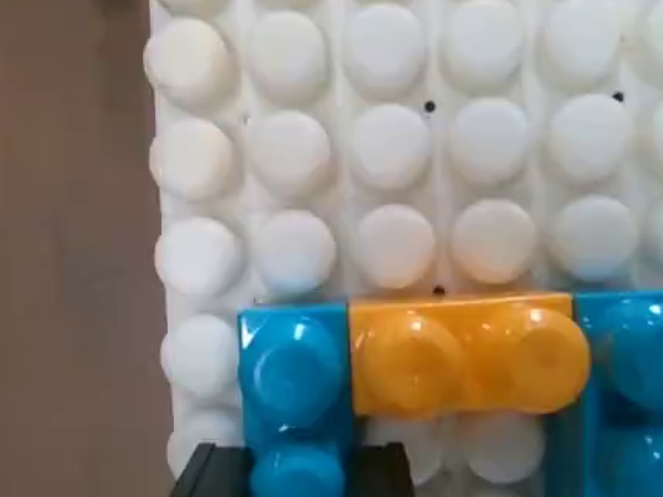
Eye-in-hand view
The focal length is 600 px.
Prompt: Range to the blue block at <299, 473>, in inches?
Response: 5.0 inches.

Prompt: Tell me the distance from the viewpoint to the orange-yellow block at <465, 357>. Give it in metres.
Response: I'd estimate 0.152 metres.

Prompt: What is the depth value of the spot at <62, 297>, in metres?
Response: Approximately 0.232 metres.

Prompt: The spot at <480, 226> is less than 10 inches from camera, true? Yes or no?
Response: Yes

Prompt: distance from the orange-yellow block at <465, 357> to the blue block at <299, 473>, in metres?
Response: Roughly 0.053 metres in a straight line.

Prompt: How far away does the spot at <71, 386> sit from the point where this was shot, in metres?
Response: Roughly 0.230 metres from the viewpoint.

